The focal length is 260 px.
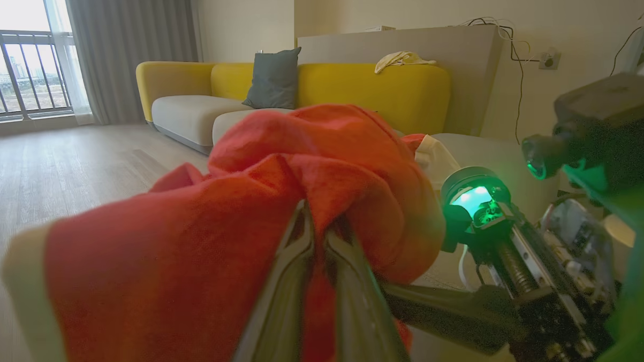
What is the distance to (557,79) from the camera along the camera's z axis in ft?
4.314

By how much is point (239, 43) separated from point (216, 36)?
0.505 m

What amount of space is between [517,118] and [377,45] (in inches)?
37.44

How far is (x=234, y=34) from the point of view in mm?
2739

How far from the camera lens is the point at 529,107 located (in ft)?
4.664

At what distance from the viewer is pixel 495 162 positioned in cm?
81.2

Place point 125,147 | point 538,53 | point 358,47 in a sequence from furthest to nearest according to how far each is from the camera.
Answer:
point 125,147
point 358,47
point 538,53

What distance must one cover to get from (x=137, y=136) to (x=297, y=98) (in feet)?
5.333

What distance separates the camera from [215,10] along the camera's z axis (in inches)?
112.38

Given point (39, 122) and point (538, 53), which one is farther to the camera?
point (39, 122)

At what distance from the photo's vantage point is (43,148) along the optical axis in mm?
2026

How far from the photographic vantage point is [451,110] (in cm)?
147.4

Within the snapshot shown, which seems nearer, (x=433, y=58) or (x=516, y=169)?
(x=516, y=169)

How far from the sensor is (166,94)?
97.51 inches

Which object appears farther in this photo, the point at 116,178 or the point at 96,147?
the point at 96,147

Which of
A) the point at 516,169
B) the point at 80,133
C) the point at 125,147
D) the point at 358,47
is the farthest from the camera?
the point at 80,133

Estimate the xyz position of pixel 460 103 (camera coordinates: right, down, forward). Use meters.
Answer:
(0.771, -0.432, 1.432)

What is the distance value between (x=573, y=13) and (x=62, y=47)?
13.606 ft

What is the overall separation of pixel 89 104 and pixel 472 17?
11.845 ft

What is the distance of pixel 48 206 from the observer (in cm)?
121.2

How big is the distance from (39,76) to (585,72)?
14.431ft

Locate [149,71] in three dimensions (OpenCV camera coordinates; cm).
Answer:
(-157.2, -99.3, 235.5)

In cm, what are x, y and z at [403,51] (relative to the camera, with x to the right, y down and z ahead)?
(46.5, -73.8, 146.5)
